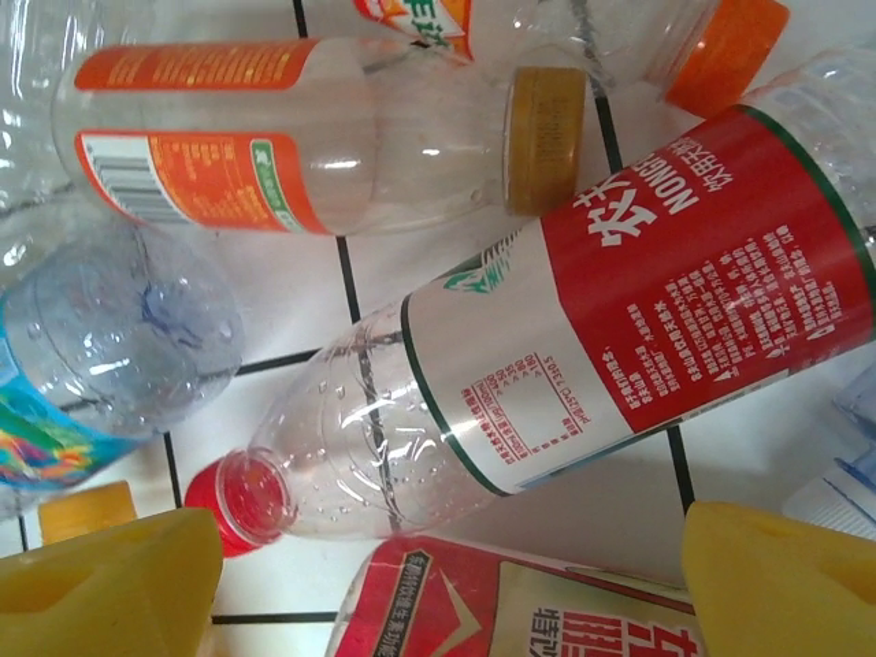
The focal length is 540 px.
<question>If you had to point to where the orange-labelled bottle at (207, 137) isn't, would you point right or left of centre?</question>
<answer>Right.</answer>
<question>If you spun the picture half a turn, which of the orange-labelled bottle at (207, 137) or the crushed blue bottle at (108, 342) would sit lower in the frame?</question>
<answer>The orange-labelled bottle.</answer>
<question>The crushed blue bottle at (108, 342) sits toward which compass direction, west or east, if this photo was taken with the camera level and looking south?</question>
<answer>East.</answer>
